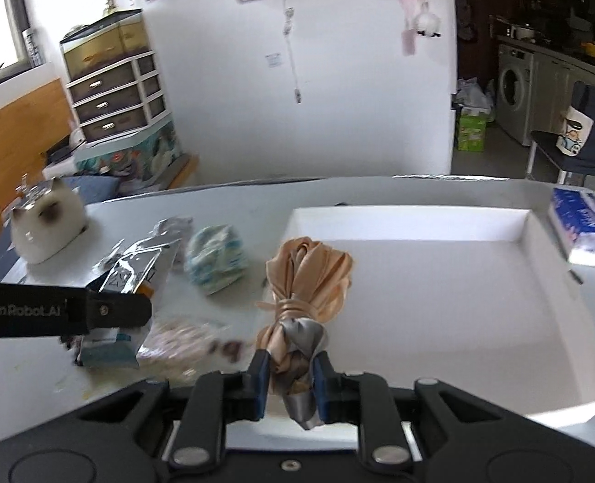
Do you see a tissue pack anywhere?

yes

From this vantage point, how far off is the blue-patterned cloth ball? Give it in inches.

15.7 in

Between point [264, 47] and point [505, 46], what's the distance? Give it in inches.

97.5 in

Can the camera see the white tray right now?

yes

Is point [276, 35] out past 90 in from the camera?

no

